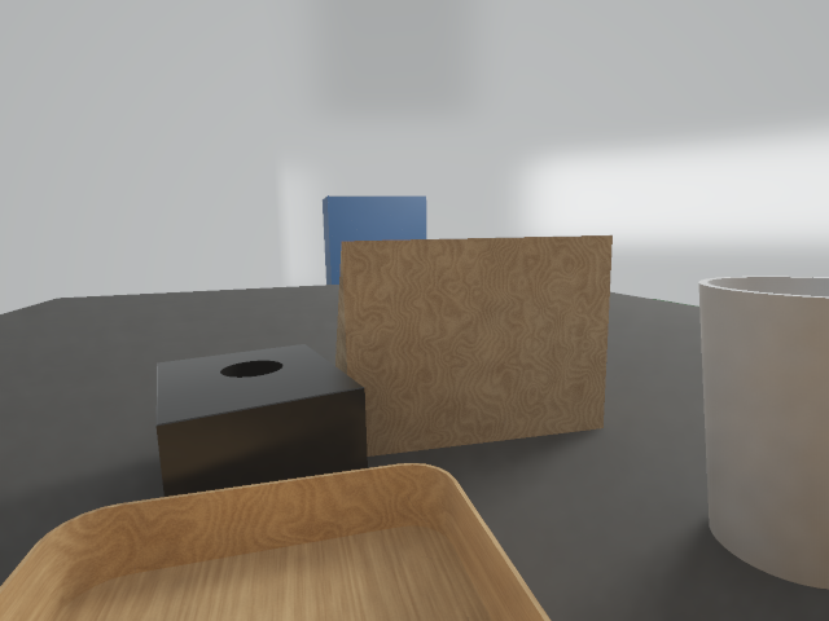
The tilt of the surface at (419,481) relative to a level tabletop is 90 deg.
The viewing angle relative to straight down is 81 deg.
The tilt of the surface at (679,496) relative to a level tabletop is 0 deg.
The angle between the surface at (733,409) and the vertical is 6 deg.
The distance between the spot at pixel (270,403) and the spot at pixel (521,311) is 14.8cm.
